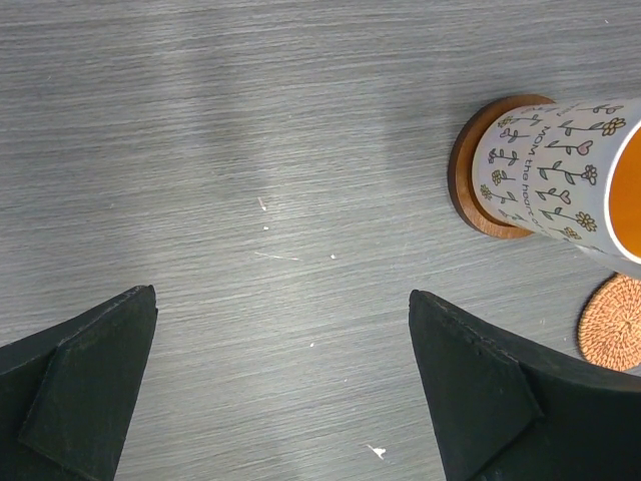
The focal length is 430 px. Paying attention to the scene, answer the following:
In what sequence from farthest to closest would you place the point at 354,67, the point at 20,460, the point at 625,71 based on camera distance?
1. the point at 625,71
2. the point at 354,67
3. the point at 20,460

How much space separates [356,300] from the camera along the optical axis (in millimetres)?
344

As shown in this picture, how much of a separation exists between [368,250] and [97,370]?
0.831 ft

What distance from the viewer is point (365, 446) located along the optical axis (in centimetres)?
38.1

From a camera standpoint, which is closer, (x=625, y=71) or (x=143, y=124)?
(x=143, y=124)

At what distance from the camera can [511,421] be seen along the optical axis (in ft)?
0.275

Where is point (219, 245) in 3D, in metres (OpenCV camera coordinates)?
(-0.072, 0.003, 0.305)

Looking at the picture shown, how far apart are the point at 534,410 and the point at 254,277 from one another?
25.5 centimetres

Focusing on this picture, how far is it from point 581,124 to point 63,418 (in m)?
0.271

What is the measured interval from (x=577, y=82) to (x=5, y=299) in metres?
0.447

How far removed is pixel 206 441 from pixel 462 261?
252 mm

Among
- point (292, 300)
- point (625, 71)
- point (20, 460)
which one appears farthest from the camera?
point (625, 71)

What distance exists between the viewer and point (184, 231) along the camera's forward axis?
296mm

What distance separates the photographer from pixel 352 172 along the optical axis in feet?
1.043

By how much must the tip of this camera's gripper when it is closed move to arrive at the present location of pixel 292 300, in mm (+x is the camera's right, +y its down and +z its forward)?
(-8, 27, 181)

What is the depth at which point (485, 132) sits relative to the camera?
1.050ft

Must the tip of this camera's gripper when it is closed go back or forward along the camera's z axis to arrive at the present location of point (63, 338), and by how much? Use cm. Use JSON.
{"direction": "back", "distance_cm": 5.8}

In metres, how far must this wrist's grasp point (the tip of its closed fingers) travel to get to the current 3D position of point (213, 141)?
0.172

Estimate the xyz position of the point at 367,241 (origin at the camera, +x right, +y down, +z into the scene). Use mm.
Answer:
(35, 0, 334)

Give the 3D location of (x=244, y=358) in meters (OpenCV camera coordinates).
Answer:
(-0.059, 0.091, 0.331)

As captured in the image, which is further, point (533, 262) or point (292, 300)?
point (533, 262)

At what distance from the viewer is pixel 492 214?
335 mm

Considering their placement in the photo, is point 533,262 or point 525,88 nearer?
point 525,88

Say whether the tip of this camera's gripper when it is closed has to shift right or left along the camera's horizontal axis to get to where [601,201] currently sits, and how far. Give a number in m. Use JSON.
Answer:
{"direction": "right", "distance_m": 0.152}

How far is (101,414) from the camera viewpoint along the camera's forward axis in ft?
0.336

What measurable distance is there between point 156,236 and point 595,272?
1.224 ft

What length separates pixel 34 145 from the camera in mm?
258
